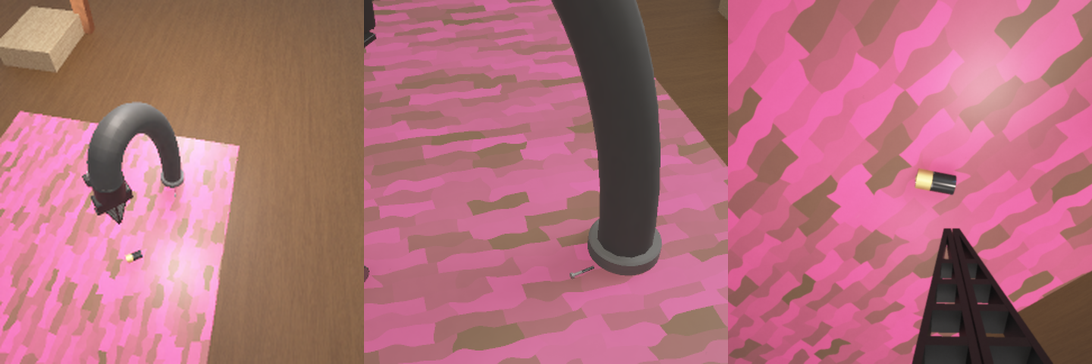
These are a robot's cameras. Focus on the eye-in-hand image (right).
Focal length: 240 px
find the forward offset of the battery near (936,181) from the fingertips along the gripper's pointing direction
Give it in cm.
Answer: 16.0
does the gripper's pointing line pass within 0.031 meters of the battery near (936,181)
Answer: No
